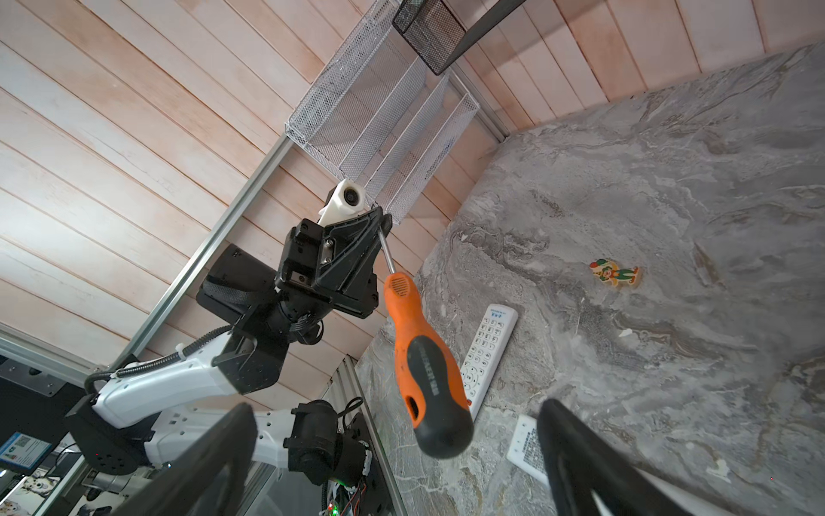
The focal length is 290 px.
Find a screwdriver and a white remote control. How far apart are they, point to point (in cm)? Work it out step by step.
Screwdriver: pixel (428, 375), depth ≈ 13.3 cm
White remote control: pixel (494, 332), depth ≈ 41.4 cm
Gap in the image plane ≈ 14.0 cm
Depth gap = 41.4 - 13.3 = 28.1 cm
Straight-line distance = √(gap in the image plane² + depth gap²) = √(14.0² + 28.1²) = 31.4 cm
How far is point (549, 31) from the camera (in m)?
0.539
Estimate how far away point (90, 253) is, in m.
0.587
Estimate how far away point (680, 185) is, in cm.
34.8
